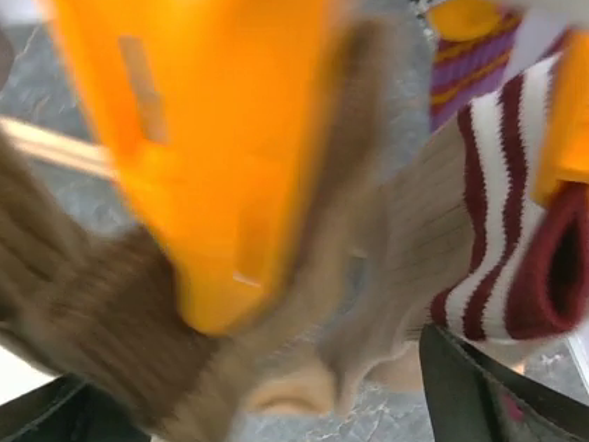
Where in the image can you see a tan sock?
(34, 288)

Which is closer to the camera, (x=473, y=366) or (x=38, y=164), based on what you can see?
(x=473, y=366)

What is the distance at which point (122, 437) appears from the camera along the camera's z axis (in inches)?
4.42

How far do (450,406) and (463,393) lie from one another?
11mm

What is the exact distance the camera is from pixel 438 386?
0.424 ft

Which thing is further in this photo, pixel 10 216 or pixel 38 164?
pixel 38 164

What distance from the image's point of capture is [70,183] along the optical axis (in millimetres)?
508

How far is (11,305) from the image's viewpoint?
96 mm

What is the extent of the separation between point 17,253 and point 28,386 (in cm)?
35.0

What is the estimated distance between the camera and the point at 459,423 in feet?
0.369

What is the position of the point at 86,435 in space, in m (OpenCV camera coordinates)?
(-0.037, 0.038, 0.093)

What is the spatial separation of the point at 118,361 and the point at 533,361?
48.8 cm

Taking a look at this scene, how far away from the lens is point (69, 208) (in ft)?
1.636

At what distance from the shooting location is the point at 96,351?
0.093 m

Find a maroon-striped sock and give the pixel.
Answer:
(525, 246)

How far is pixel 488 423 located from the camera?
0.096 meters

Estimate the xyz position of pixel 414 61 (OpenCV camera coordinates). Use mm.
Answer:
(137, -182, 640)

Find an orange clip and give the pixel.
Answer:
(216, 134)

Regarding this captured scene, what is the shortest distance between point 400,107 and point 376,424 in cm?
33.5
